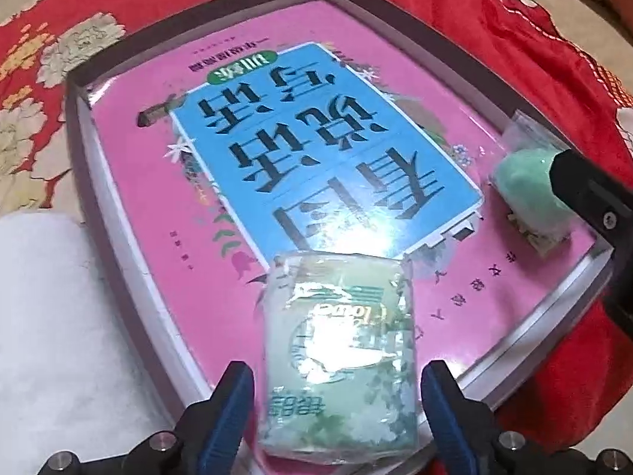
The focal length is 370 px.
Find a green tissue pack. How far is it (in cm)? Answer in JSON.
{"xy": [341, 358], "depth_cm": 12.1}
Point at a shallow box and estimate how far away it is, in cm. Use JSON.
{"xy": [201, 17], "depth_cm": 21.7}
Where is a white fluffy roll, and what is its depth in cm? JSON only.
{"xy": [27, 328], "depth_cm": 8.5}
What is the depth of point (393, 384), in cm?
11.9
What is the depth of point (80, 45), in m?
0.255
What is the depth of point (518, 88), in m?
0.215
